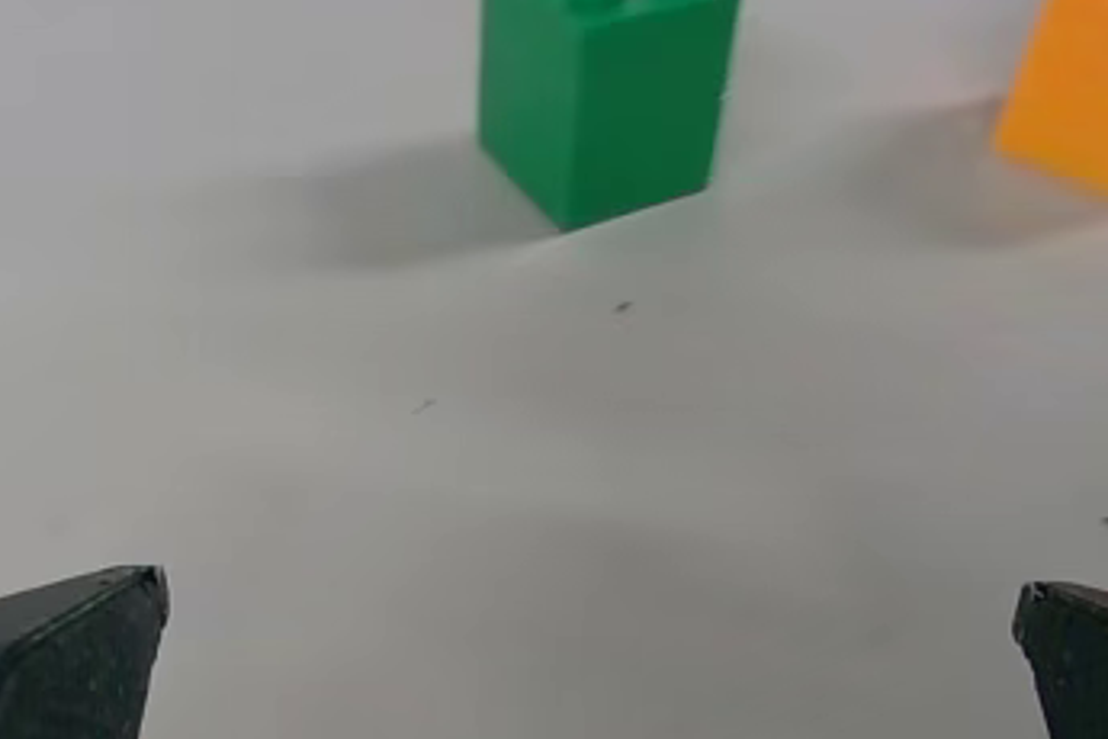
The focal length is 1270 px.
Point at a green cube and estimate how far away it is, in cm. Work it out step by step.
Pixel: (602, 65)
Endpoints: (478, 59), (726, 68)
Size in the image = √((726 - 478)² + (68 - 59)²) = 248 px
Real size ≈ 4.3 cm
Depth = focal length × real size / size in the image = 1270 × 4.3 / 248 = 22.0 cm
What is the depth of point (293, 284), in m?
0.208
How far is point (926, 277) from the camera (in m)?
0.208
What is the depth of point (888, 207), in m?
0.222
